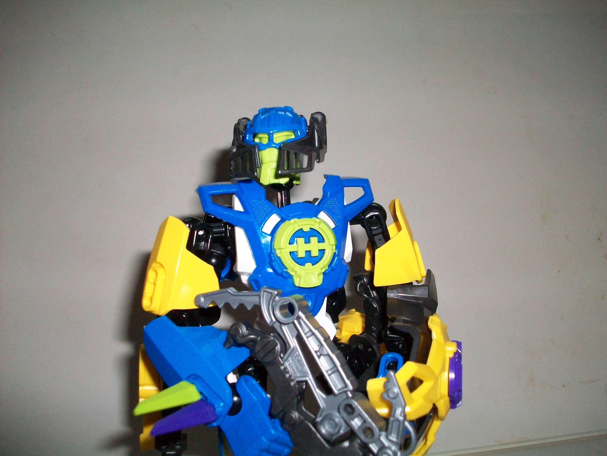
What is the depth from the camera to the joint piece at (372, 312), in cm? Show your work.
Edges: (366, 271), (381, 342)
Physical size parallel to the image plane ~ 3.4 cm
Size in pixels = sqrt((381 - 366)**2 + (342 - 271)**2) = 73 px
Focal length ~ 600 px
Distance from the camera = focal length * physical size / size in pixels = 600 * 3.4 / 73 = 27.9 cm
